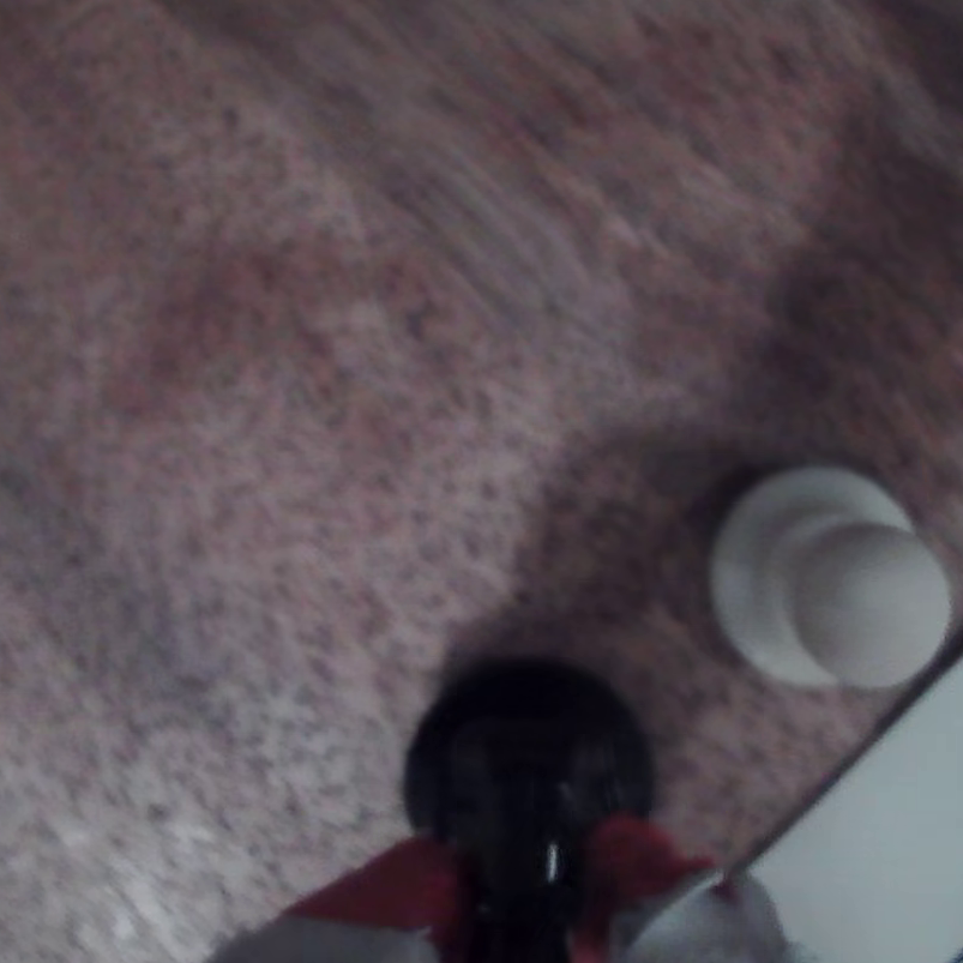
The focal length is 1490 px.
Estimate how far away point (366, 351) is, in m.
0.128
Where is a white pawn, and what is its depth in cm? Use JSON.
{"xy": [824, 571], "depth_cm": 11.8}
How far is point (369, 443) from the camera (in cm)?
12.8
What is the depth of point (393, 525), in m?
0.129
